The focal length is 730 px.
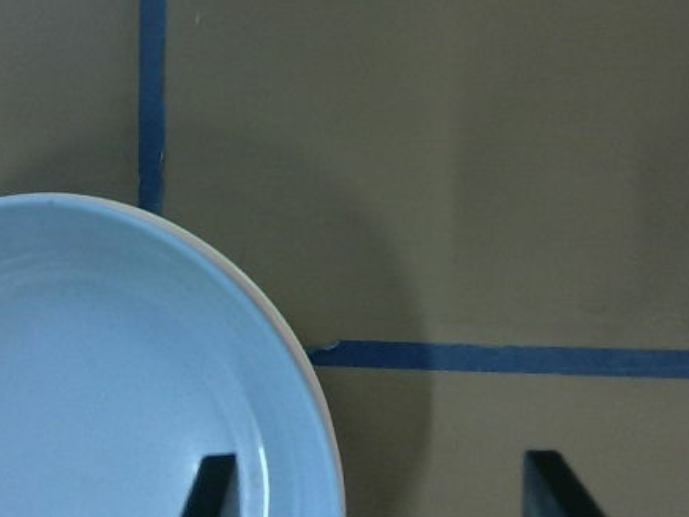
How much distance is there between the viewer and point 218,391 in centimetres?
27.0

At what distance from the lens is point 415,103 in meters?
0.276

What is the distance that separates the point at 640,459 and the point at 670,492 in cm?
1.7

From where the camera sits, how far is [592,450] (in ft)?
0.929

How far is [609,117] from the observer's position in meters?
0.272

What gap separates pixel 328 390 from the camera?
287 mm

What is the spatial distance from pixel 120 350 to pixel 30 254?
0.047 meters

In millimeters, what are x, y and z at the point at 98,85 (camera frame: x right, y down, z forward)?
(-97, -68, 284)

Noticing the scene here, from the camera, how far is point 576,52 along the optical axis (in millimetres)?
270

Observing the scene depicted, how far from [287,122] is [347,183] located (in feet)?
0.109

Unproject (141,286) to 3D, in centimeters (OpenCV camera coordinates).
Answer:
(-7.4, 1.0, 26.6)

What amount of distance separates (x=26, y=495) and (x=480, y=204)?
0.656ft

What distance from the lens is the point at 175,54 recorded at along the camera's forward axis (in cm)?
28.1

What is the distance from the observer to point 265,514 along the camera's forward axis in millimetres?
269

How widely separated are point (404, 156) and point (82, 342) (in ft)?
0.454

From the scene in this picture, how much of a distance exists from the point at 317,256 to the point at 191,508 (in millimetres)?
159

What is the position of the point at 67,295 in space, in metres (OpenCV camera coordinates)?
(-0.101, 0.013, 0.265)

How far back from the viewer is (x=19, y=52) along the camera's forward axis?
0.937 feet
